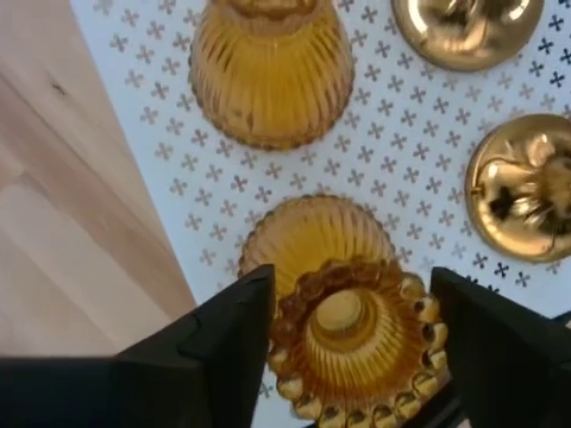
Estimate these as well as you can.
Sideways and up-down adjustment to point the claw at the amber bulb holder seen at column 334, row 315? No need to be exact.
1 centimeter left, 1 centimeter down.
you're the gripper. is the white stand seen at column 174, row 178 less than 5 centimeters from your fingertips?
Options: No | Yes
No
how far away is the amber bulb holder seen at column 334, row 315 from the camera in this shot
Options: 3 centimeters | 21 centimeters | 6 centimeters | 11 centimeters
11 centimeters
